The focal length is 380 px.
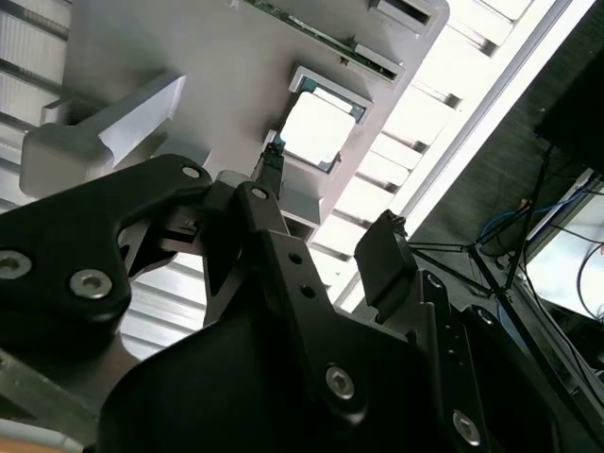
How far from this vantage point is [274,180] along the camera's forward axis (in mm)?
129

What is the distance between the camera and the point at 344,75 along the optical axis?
25.5 centimetres

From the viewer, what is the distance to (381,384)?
0.237 ft

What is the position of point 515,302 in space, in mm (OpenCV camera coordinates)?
(582, 210, 1004)

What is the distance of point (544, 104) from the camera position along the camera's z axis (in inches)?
42.88

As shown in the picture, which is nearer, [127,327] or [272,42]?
[272,42]

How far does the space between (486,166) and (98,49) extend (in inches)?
47.64

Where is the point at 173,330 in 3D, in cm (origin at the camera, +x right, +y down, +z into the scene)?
(-13.6, 11.4, 40.0)

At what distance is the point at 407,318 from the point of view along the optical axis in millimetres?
107

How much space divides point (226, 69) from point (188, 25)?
0.034 metres

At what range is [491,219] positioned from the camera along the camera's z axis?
1.313m

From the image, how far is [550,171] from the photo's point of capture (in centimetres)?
118.7

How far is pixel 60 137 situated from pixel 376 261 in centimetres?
12.9

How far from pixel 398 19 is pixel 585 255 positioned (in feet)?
4.441

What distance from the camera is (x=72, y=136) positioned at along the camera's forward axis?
145 millimetres

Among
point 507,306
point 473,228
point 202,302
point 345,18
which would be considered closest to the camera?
point 345,18

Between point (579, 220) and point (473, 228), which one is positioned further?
point (473, 228)

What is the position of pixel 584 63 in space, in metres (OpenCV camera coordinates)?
(0.789, -0.447, 1.028)

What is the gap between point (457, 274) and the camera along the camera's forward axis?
3.640 feet

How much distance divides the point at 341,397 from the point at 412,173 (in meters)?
0.265

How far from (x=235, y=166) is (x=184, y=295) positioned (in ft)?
0.512

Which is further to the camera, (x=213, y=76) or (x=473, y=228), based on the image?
(x=473, y=228)

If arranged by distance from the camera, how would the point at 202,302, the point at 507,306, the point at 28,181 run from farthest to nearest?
the point at 507,306 > the point at 202,302 > the point at 28,181
